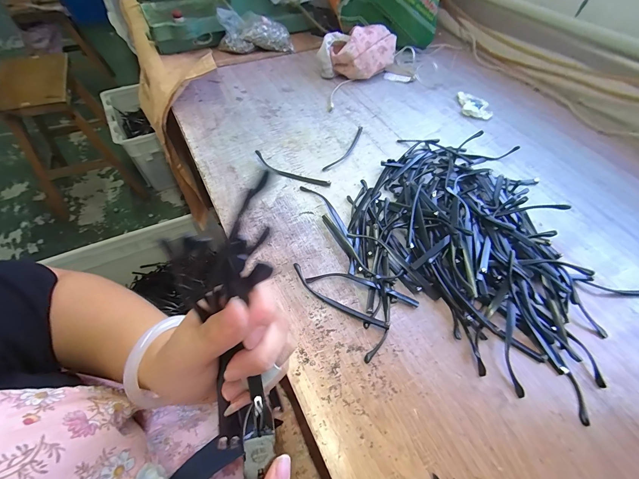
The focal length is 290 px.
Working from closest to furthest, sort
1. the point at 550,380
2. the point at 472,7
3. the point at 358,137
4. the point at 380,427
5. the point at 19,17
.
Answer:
the point at 380,427 < the point at 550,380 < the point at 358,137 < the point at 472,7 < the point at 19,17

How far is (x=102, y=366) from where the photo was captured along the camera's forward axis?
0.241 m

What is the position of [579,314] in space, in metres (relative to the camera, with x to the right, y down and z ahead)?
(0.315, 0.091, 0.350)

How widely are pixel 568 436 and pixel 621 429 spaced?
0.185 ft

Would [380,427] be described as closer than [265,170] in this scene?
Yes

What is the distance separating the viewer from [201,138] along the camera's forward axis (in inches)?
20.69

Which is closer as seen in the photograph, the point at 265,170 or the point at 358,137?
the point at 265,170

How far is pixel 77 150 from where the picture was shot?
1.660 meters

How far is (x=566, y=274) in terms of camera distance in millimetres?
355

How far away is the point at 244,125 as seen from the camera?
54.3 cm

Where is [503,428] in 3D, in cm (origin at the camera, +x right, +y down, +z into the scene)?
(17.9, 18.5, 28.2)

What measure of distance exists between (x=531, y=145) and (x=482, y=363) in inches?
17.62

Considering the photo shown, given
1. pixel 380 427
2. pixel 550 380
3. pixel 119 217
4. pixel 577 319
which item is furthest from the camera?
pixel 119 217

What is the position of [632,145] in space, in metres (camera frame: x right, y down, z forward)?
(0.605, -0.181, 0.557)

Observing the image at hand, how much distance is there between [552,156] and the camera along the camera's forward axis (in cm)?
53.0

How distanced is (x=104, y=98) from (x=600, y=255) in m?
1.819

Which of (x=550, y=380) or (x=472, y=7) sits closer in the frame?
(x=550, y=380)

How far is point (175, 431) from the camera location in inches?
11.48

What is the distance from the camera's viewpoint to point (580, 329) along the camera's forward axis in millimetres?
342

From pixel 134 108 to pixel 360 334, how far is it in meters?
1.667

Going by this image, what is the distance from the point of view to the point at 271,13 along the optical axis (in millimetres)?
736

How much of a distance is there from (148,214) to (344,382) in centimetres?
138.2

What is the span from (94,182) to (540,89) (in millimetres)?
1856
